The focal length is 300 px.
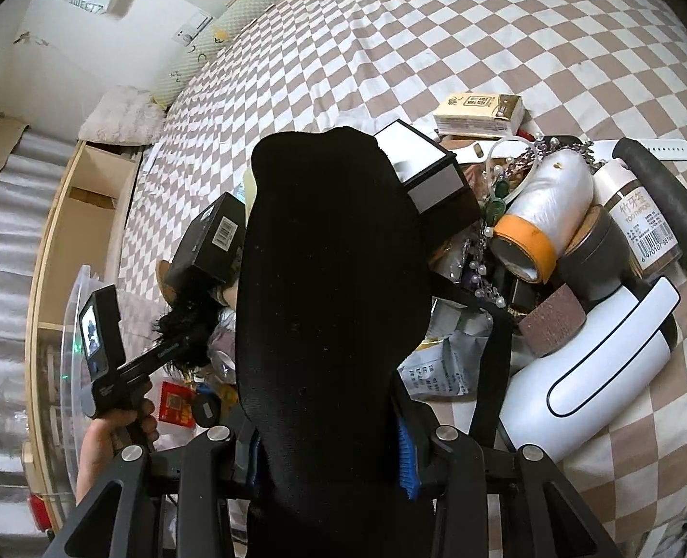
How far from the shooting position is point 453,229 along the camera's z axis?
165mm

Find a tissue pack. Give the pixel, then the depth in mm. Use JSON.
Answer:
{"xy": [480, 110], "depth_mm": 195}

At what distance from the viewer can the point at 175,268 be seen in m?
0.31

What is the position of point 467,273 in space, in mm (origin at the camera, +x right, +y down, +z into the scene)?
(83, -5, 186)

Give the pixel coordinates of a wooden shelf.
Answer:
(79, 221)

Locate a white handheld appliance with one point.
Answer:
(591, 370)

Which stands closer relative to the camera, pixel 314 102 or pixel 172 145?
pixel 314 102

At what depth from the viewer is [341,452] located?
0.07 meters

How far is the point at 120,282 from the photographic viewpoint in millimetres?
709

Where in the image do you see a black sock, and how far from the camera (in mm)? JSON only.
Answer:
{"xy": [330, 284], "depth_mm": 92}

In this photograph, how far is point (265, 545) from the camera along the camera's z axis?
0.06 m

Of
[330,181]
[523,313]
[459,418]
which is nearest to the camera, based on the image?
[330,181]

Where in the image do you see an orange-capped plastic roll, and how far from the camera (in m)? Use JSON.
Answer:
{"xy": [542, 216], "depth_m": 0.131}

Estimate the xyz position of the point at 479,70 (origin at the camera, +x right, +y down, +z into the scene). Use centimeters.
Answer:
(14.7, -22.8, 23.8)

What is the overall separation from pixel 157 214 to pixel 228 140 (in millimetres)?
306

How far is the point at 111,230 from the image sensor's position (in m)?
0.92

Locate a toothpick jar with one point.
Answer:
(639, 216)

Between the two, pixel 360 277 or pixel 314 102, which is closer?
pixel 360 277

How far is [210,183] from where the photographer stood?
1.709ft

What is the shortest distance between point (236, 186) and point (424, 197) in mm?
392

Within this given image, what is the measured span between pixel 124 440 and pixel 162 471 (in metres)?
0.22

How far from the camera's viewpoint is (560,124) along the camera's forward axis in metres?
0.18

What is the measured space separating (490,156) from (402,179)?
0.316 ft
